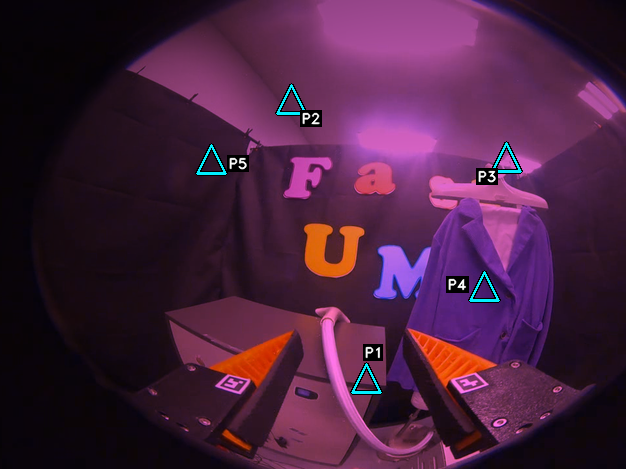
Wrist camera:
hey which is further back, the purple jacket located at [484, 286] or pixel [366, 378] Of the two, the purple jacket located at [484, 286] and pixel [366, 378], the farther is the purple jacket located at [484, 286].
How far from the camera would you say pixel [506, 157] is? From the viewpoint of this photo, pixel [506, 157] is 6.8 ft away.
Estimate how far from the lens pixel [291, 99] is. In this image, the depth of pixel [291, 99] is roughly 6.6 ft.
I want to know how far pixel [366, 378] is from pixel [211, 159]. The 3D distance between pixel [366, 378] and pixel [211, 159] comes to 4.2 ft.
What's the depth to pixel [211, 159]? In this image, the depth of pixel [211, 159] is roughly 3.5 ft.
